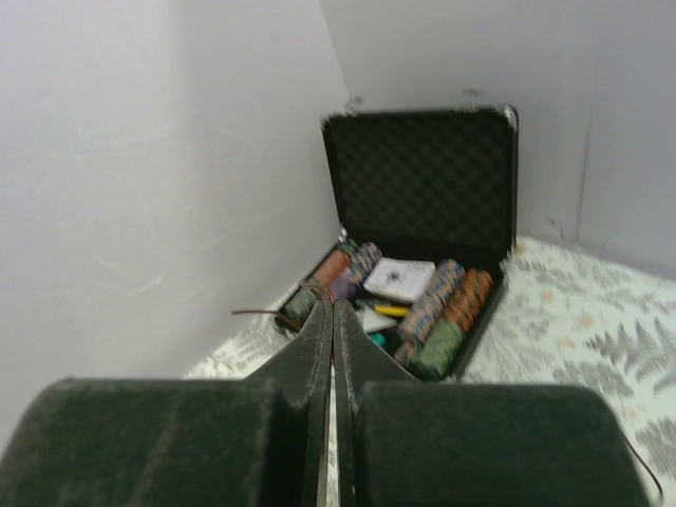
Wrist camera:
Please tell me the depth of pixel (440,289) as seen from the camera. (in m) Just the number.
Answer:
0.560
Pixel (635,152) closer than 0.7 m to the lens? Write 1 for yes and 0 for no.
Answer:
1
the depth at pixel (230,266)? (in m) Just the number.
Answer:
0.709
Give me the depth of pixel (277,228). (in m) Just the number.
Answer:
0.747
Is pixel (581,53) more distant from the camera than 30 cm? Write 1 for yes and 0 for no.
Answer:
1
